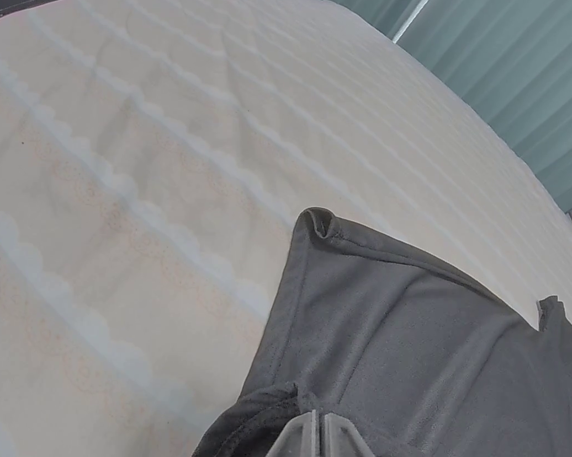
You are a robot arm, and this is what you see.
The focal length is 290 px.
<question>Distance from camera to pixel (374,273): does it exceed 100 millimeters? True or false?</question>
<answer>True</answer>
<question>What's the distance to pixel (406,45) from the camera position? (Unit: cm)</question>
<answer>Approx. 126.9 centimeters</answer>
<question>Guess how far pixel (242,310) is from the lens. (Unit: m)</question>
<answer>Approx. 0.172 meters</answer>
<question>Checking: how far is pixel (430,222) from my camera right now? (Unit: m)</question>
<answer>Approx. 0.325 meters</answer>
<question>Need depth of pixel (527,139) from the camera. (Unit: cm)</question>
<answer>Approx. 119.2 centimeters</answer>
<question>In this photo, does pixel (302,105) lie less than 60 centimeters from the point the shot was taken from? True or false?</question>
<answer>True</answer>
